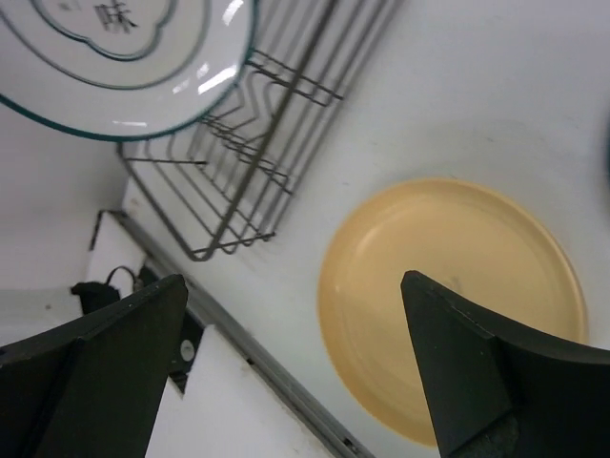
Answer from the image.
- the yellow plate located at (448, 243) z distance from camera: 12 inches.
